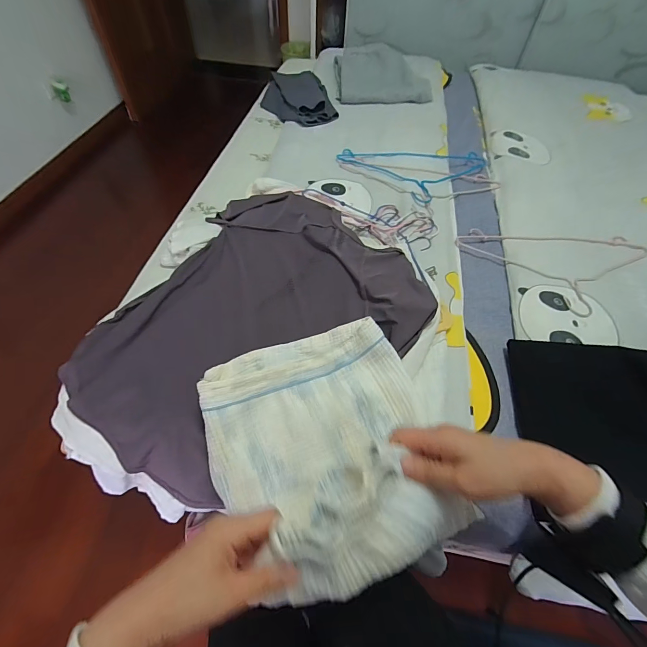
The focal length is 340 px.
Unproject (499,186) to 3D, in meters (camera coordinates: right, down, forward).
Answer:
(0.421, -0.328, 0.809)

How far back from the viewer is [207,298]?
1.932 feet

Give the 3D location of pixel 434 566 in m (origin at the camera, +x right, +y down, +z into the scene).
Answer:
(0.158, 0.346, 0.481)

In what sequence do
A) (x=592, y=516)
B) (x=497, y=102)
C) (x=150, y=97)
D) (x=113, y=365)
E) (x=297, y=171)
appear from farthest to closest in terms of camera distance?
(x=150, y=97) → (x=497, y=102) → (x=297, y=171) → (x=113, y=365) → (x=592, y=516)

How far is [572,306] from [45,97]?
2.428m

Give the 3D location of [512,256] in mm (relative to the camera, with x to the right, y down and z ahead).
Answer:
(376, -133, 674)

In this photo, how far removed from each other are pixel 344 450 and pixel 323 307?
222mm

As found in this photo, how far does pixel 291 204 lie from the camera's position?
2.232ft

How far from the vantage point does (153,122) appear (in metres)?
2.187

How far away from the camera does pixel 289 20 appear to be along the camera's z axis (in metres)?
2.091

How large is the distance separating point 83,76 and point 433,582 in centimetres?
270.7

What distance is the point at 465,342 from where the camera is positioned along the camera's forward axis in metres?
0.568

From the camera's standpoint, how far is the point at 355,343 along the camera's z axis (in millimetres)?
479

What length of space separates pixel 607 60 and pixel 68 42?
2.540 metres

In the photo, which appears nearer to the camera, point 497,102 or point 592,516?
point 592,516

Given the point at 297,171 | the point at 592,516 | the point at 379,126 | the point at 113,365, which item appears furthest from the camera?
the point at 379,126

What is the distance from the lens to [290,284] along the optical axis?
580 mm

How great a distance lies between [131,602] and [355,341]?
346 millimetres

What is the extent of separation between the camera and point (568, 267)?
64.6 cm

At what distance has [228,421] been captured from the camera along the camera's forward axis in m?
0.426

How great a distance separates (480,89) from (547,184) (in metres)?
0.485

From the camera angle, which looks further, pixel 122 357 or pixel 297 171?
pixel 297 171

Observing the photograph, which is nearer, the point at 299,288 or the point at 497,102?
the point at 299,288
